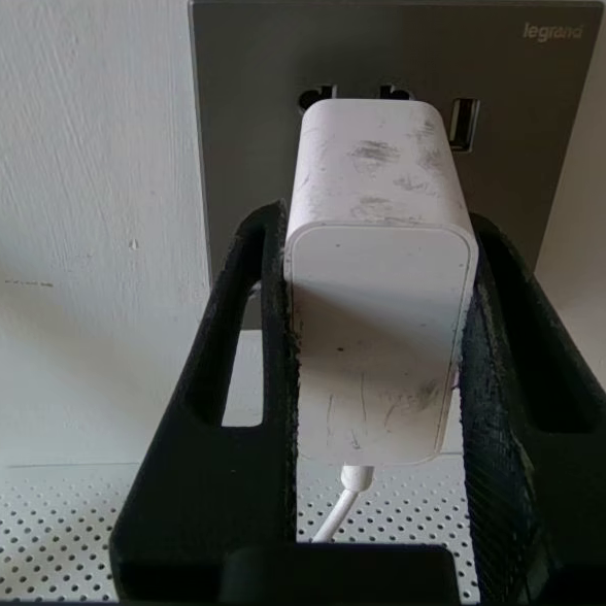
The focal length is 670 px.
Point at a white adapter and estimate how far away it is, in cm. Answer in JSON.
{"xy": [380, 250], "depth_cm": 10.1}
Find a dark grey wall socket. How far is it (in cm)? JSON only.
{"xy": [481, 55], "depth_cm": 14.8}
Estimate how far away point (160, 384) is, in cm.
20.5
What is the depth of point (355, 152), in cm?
11.8
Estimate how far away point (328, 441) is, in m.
0.12
